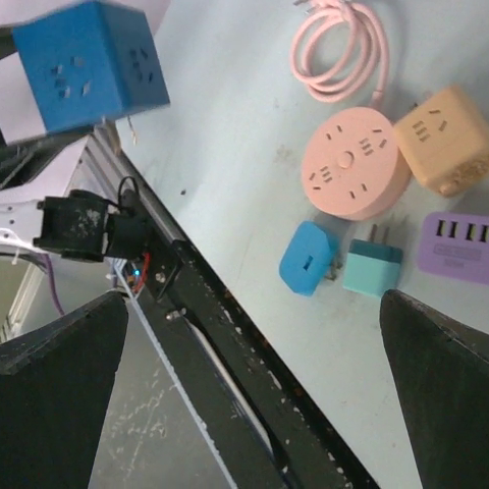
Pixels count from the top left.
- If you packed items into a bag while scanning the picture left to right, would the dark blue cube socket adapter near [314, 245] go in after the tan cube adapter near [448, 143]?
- no
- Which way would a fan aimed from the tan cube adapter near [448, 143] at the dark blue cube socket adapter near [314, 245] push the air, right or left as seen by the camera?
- left
